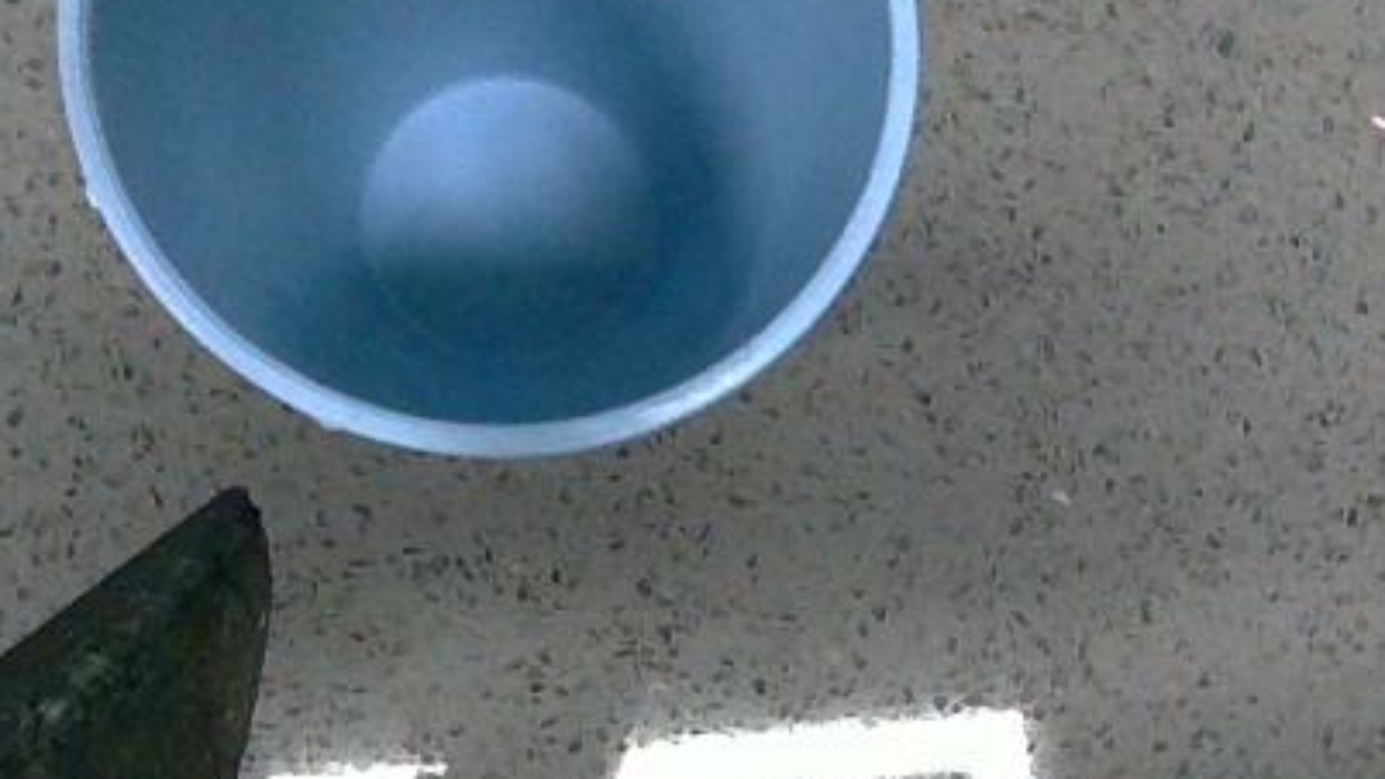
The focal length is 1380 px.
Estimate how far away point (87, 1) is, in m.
0.119
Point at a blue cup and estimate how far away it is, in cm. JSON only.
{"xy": [494, 29], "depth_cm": 21.3}
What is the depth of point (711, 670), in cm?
21.9
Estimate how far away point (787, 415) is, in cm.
22.7
